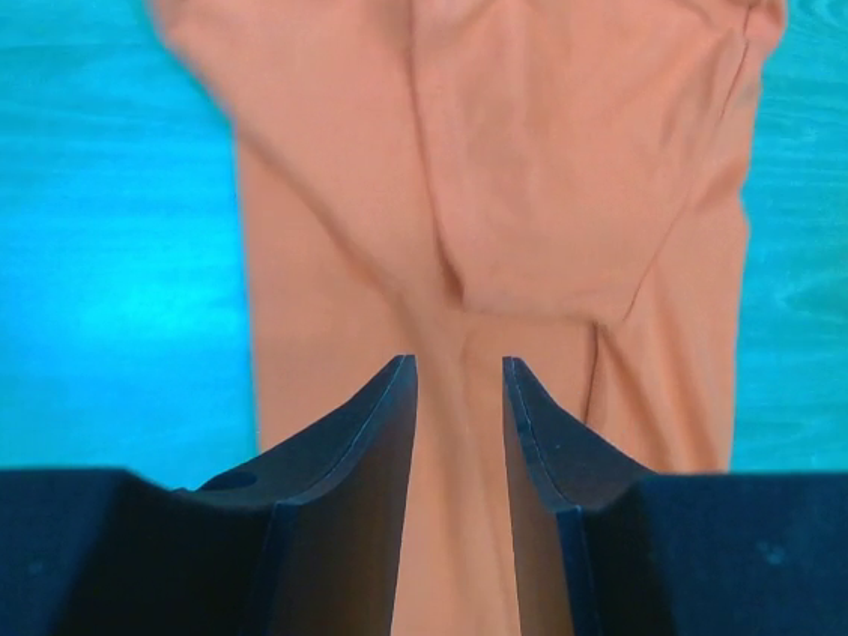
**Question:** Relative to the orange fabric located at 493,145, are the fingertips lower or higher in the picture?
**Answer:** lower

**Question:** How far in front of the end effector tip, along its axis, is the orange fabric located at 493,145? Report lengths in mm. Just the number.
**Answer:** 154

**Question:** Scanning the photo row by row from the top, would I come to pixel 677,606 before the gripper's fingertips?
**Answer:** no

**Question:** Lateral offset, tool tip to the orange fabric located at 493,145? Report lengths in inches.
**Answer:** right 0.5

